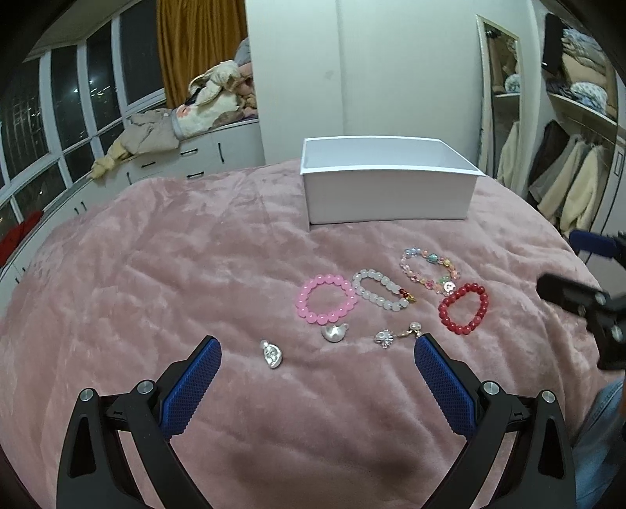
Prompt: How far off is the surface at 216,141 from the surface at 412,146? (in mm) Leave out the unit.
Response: 1257

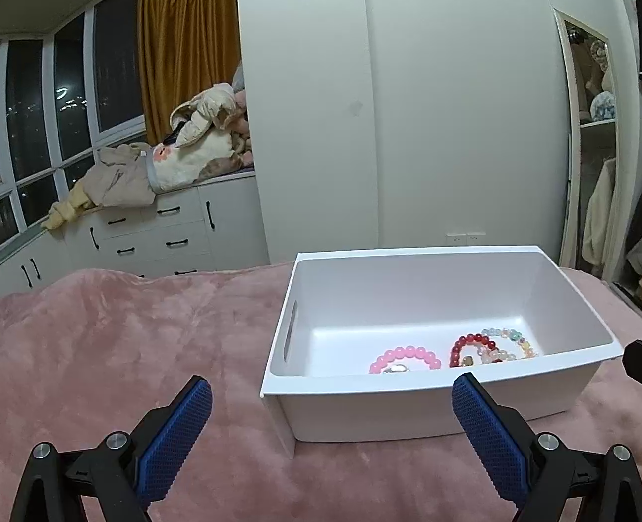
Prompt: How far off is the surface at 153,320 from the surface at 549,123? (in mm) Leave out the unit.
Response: 1386

